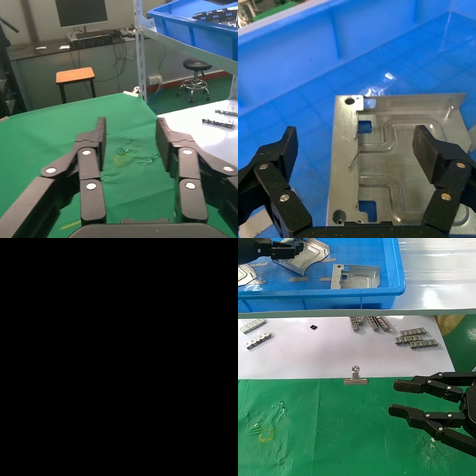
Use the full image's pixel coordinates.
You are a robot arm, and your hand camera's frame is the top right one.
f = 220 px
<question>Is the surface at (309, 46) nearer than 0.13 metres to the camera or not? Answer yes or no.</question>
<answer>no</answer>
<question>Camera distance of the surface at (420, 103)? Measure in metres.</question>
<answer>0.216 metres, roughly.</answer>
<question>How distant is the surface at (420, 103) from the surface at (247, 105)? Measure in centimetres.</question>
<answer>Just about 18.6 centimetres.</answer>
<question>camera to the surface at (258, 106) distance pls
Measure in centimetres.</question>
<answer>Its depth is about 24.5 centimetres.</answer>
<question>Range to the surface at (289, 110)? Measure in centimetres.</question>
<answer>Estimated at 24.0 centimetres.</answer>
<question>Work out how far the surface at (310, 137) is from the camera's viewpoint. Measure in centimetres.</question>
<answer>Somewhere near 21.5 centimetres.</answer>
